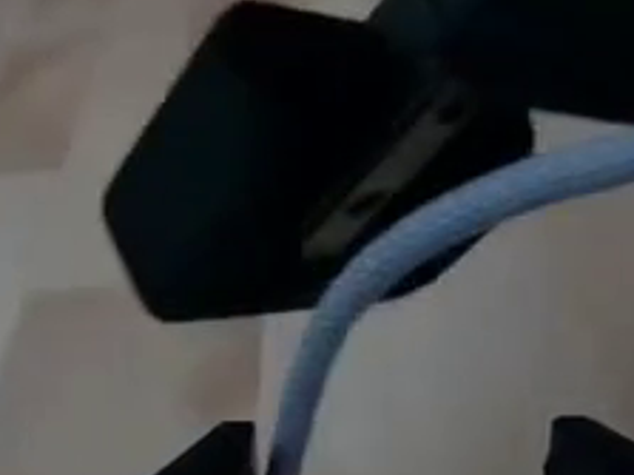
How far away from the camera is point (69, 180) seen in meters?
0.344

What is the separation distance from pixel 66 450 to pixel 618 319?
16.2 centimetres

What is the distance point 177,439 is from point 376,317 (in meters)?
0.068

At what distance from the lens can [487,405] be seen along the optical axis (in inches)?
9.74

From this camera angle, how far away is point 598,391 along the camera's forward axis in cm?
24.4

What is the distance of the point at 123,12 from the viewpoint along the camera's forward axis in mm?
413

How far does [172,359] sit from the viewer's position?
0.910 feet

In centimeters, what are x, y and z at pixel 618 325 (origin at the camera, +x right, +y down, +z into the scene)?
(8.4, 2.5, 25.7)

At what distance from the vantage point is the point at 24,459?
26.2cm

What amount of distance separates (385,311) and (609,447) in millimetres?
182

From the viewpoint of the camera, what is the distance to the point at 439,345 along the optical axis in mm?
264

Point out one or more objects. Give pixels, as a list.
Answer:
- cable (587, 169)

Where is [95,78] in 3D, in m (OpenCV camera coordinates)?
(-0.092, -0.065, 0.384)

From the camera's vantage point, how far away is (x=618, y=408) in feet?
0.788

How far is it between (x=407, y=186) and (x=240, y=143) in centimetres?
2.5
